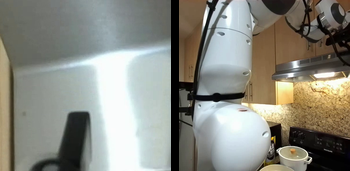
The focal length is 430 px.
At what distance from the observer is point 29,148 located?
0.808 feet

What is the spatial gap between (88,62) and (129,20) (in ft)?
0.135

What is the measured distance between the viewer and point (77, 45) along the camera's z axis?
0.229m

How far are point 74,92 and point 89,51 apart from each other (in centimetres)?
2.5

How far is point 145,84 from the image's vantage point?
22.0cm

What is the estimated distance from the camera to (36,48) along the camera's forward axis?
0.237m

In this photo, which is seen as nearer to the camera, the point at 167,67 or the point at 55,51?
the point at 167,67

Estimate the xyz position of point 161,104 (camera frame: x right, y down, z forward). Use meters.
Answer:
(0.039, 0.010, 0.214)

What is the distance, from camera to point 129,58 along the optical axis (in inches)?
8.87

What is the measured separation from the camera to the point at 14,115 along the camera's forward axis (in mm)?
255

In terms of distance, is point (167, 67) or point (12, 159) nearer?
point (167, 67)

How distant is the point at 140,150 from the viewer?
0.216 m

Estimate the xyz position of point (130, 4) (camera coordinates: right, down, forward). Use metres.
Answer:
(0.021, -0.038, 0.197)

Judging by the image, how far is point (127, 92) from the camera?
22.4cm

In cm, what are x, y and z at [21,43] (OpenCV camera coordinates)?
(-3.4, -2.3, 23.5)

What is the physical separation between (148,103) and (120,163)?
34mm

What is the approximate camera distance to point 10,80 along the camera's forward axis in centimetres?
26.7

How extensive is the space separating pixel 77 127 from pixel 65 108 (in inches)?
3.90

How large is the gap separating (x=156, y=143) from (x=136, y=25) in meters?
0.060

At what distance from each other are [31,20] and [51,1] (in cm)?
1.9
